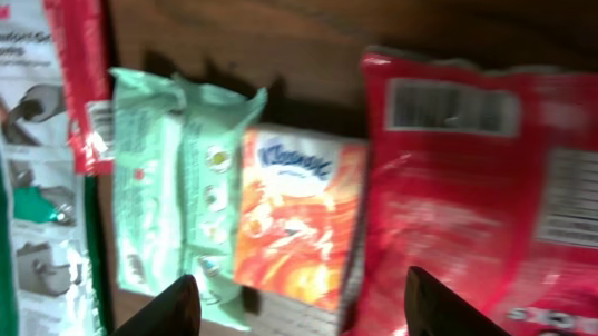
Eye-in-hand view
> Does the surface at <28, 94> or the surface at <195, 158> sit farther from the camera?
The surface at <28, 94>
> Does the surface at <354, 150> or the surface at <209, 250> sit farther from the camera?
The surface at <209, 250>
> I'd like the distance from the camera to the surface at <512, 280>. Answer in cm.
Around 12.4 centimetres
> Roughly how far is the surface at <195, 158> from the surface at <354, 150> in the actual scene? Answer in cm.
Around 7.0 centimetres
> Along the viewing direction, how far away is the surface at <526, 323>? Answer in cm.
Around 12.6 centimetres
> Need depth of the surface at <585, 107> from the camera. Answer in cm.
Around 11.7 centimetres
